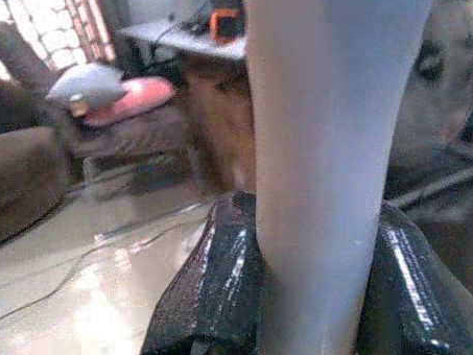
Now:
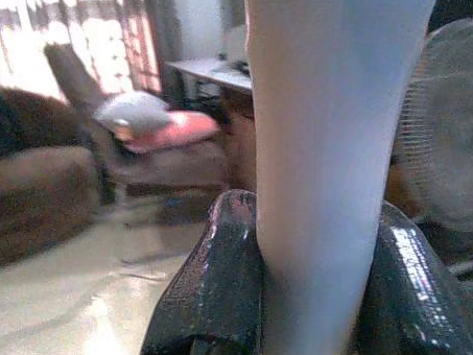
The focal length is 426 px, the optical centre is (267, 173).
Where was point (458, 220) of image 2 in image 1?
[406, 155]
